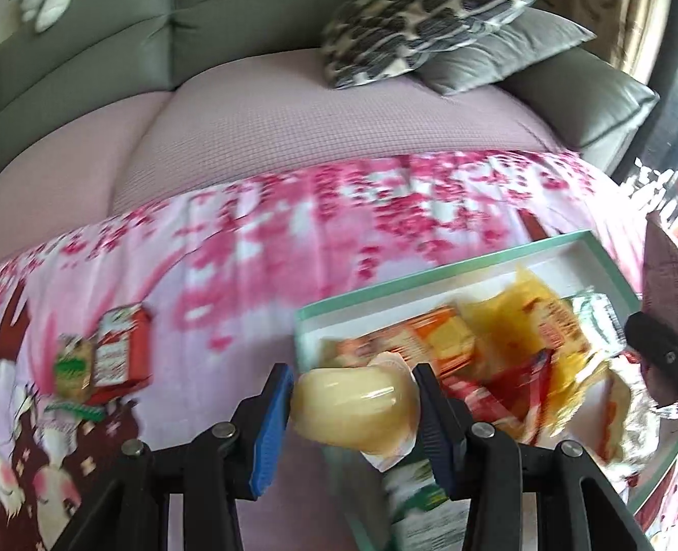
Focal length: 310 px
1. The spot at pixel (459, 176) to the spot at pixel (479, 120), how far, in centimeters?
17 cm.
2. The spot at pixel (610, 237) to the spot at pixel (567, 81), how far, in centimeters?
35 cm.
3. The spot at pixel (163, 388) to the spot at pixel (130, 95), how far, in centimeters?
84 cm.
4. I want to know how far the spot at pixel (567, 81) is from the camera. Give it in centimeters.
38 cm.
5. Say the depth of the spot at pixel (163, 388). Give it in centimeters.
18 cm.
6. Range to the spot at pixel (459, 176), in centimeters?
31 cm.
